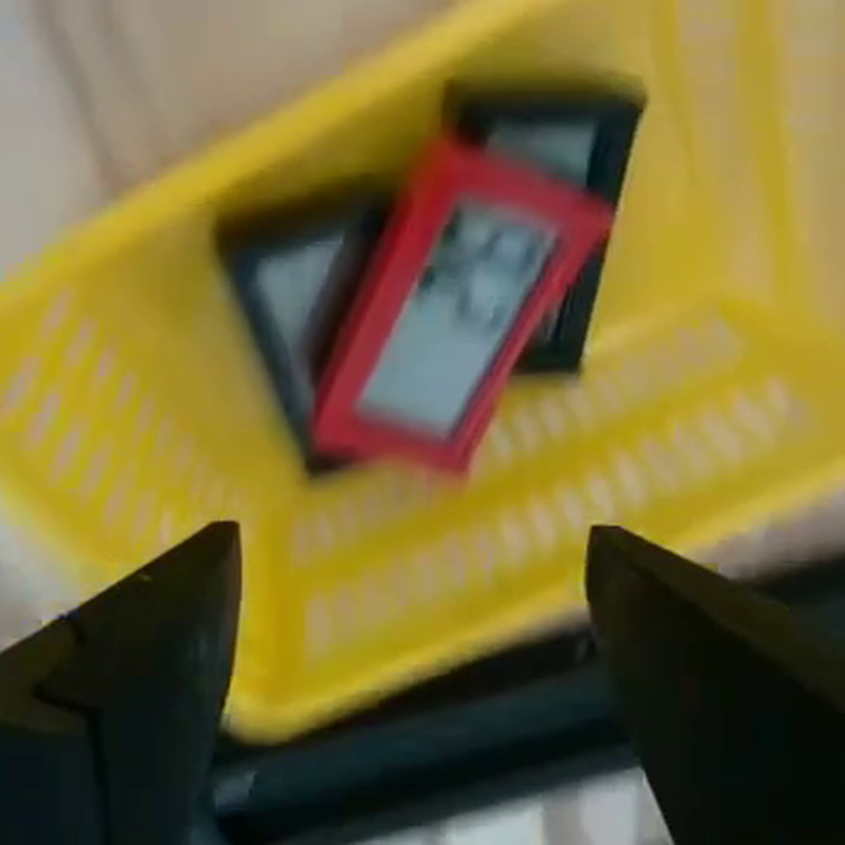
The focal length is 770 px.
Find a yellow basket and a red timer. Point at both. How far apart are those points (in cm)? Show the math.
Yellow basket: pixel (78, 383), depth ≈ 14.6 cm
Red timer: pixel (496, 233), depth ≈ 13.8 cm
Gap across the image ≈ 8.3 cm
Depth gap = 14.6 - 13.8 = 0.8 cm
Straight-line distance = √(gap across the image² + depth gap²) = √(8.3² + 0.8²) = 8.3 cm
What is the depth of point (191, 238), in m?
0.156
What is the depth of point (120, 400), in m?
0.158
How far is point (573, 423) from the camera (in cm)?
18.2
